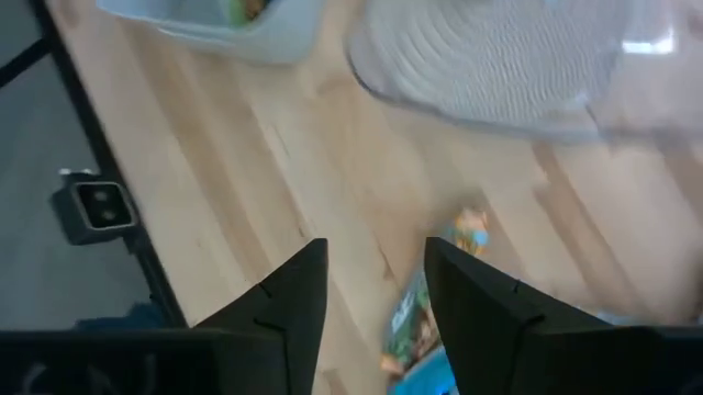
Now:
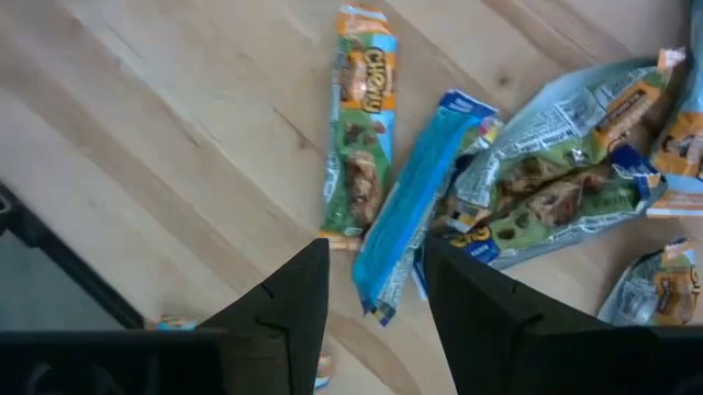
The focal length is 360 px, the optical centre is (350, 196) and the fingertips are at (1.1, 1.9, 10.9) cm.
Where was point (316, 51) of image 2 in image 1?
[425, 214]
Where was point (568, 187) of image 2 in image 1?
out of view
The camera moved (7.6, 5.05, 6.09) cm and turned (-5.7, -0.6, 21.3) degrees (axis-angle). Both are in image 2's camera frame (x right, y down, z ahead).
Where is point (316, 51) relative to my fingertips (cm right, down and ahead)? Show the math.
Match in image 1: (425, 214)
Lens distortion: small
Corrected for the turn = (425, 214) rotated by (5.7, 0.6, -21.3) degrees = (424, 150)
Shift in x = 424 - 316 = 108 px
Pixels from centre = 424 - 350 = 74 px
Depth = (focal length * move right - pixels from centre * move ahead) / shift = (360 * 7.6 - 74 * 6.09) / 108 = (2736 - 450.66) / 108 = 2285.34 / 108 = 21.2 cm
Right of the camera = (x - centre x) * depth / focal length = (316 - 350) * 21.2 / 360 = -2.0 cm
Down from the camera = (y - centre y) * depth / focal length = (51 - 196) * 21.2 / 360 = -8.5 cm
From the fingertips = (right, down, depth) - fingertips = (-2.0, -8.5, 21.2) - (1.1, 1.9, 10.9) = (-3.1, -10.4, 10.3) cm
Is that point where the fingertips would close? no
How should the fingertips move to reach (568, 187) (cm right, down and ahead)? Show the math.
Match in image 1: out of view, so can't triangulate
Depth by eye ~ 17.9 cm
Right of the camera ~ 11.0 cm
Down from the camera ~ -0.5 cm
From the fingertips = (right, down, depth) - fingertips = (11.0, -0.5, 17.9) - (1.1, 1.9, 10.9) = (9.9, -2.4, 7.0) cm
Is that point where the fingertips would close? no
